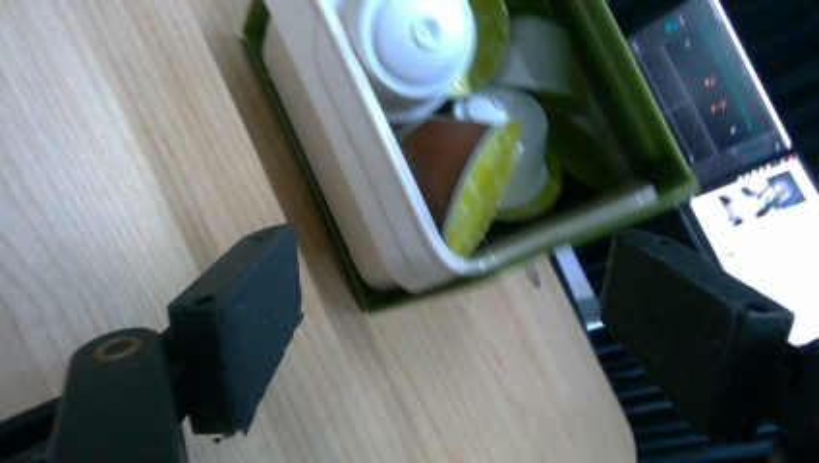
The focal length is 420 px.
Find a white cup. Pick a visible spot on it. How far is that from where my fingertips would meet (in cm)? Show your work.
Where the fingertips would meet: at (442, 255), depth ≈ 11.2 cm
White cup: at (410, 35), depth ≈ 12.3 cm
Forward = object depth − fingertip depth = 12.3 − 11.2 = 1.1 cm
Right of the fingertips ≈ -0.8 cm
Down from the fingertips ≈ -6.4 cm
Total distance = √(forward² + right² + down²) = √(1.1² + (-0.8)² + (-6.4)²) = 6.5 cm
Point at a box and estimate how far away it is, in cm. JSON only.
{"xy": [402, 265], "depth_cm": 13.0}
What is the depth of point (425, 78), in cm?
12.9
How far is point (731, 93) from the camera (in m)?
1.56
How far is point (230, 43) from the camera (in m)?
0.18
